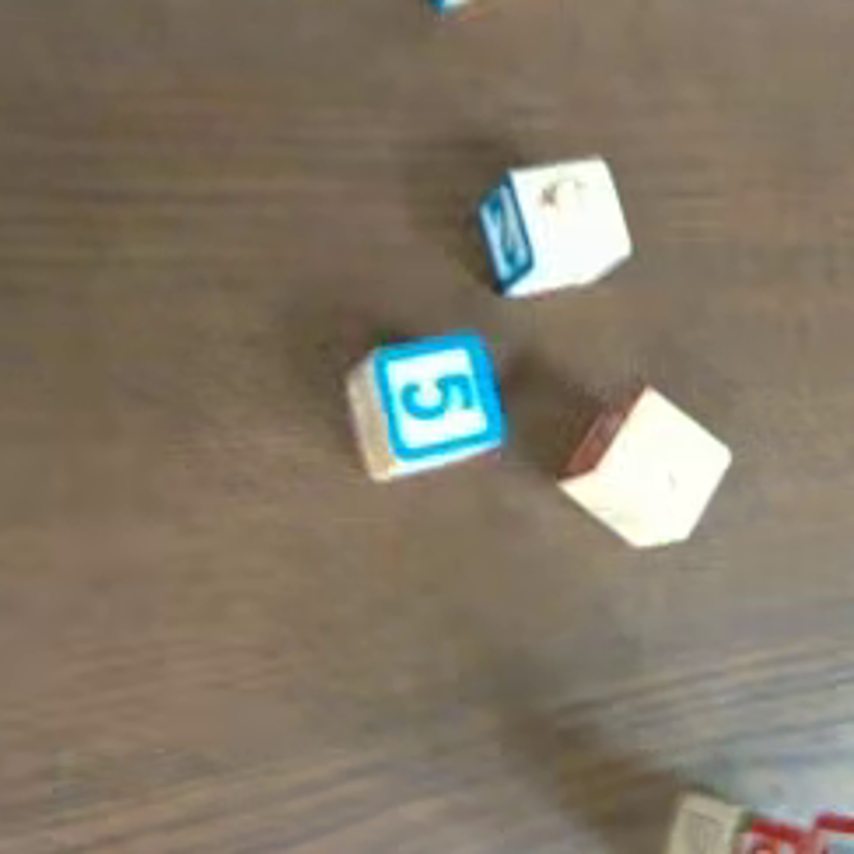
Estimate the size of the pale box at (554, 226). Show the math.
Physical size ≈ 4.0 cm
Opposite edges: (487, 243), (619, 210)
Apparent size = √((619 − 487)² + (243 − 210)²) = 136 px
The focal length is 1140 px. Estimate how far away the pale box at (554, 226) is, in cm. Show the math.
Distance from the camera = focal length × physical size / apparent size = 1140 × 4.0 / 136 = 33.5 cm
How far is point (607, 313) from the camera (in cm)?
35.5
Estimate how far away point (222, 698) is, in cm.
28.3
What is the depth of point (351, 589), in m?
0.303
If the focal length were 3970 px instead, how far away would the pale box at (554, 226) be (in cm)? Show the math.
Distance from the camera = focal length × physical size / apparent size = 3970 × 4.0 / 136 = 116.8 cm
